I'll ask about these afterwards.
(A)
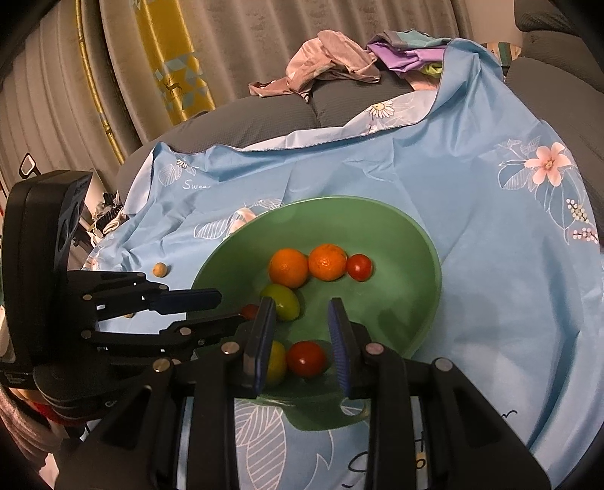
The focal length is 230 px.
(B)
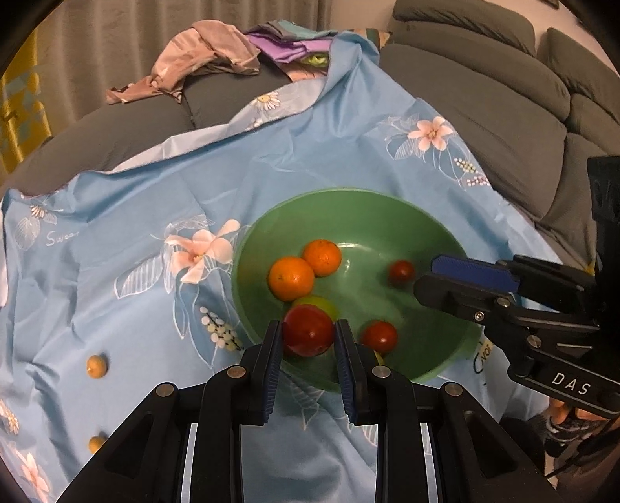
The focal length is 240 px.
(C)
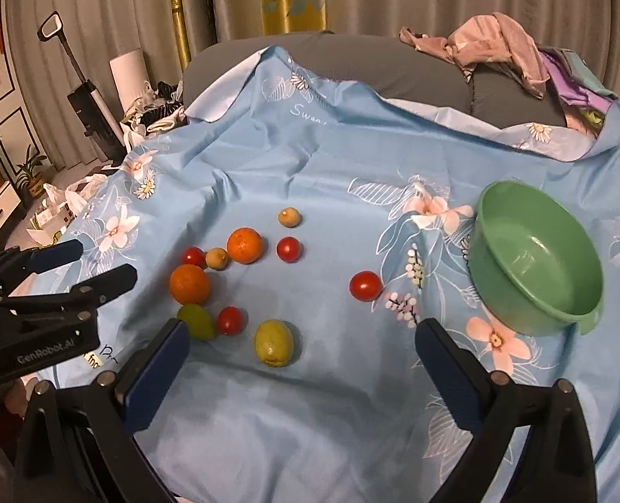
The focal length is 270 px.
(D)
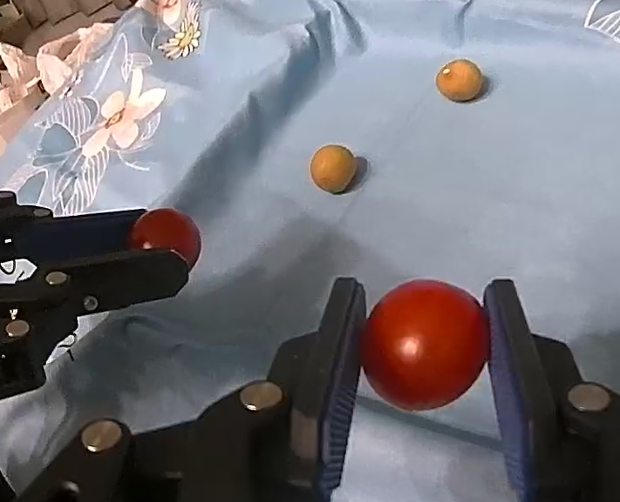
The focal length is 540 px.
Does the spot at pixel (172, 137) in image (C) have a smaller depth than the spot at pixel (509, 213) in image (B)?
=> No
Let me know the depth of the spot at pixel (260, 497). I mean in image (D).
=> 7.0cm
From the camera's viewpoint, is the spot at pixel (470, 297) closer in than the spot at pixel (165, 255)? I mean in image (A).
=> Yes
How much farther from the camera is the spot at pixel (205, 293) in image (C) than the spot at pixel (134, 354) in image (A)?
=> 18.6cm
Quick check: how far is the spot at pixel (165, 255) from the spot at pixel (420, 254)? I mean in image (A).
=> 42.0cm
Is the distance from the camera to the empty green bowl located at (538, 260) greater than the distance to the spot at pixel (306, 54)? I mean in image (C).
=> No
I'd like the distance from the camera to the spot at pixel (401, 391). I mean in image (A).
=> 5.4cm
